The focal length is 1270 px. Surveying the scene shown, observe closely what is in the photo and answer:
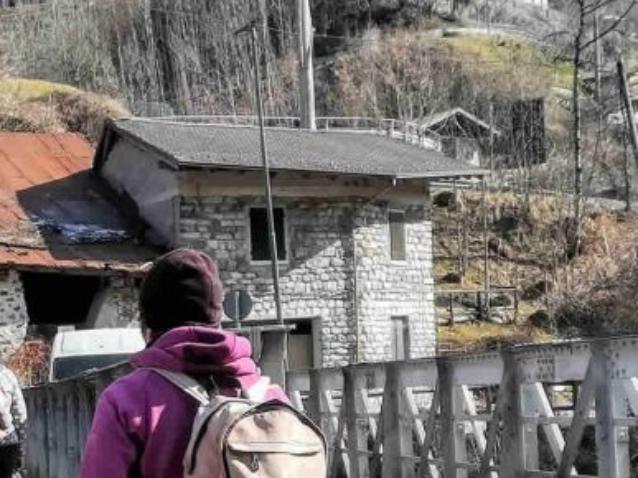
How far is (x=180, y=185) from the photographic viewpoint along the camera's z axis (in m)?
33.0

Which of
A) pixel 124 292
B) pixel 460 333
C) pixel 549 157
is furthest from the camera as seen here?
pixel 549 157

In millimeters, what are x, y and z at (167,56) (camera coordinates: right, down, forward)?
(-8624, -10351, 71318)

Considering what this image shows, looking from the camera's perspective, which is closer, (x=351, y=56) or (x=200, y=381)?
(x=200, y=381)

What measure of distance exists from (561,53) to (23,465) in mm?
65538

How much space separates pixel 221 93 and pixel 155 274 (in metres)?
61.9

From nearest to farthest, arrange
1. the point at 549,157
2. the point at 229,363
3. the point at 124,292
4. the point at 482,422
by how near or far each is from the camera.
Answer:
the point at 229,363 → the point at 482,422 → the point at 124,292 → the point at 549,157

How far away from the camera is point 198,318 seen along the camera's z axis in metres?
3.17

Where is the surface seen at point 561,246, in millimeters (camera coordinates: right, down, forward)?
(8916, 262, 47298)

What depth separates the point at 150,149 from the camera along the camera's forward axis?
33286 millimetres

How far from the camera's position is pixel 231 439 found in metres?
2.81

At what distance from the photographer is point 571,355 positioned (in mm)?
8367

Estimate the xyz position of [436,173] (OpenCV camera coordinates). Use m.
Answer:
(3.32, -1.86, 36.23)

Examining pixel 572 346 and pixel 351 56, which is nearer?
pixel 572 346

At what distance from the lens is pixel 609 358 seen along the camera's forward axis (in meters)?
7.83

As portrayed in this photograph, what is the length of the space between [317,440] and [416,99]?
202 feet

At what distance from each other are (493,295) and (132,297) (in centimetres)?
1643

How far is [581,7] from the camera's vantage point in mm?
47568

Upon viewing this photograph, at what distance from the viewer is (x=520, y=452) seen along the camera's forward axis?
355 inches

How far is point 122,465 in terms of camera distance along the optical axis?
116 inches

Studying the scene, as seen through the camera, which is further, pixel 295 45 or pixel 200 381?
pixel 295 45

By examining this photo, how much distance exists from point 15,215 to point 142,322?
30084 mm

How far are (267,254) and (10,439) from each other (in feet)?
85.4
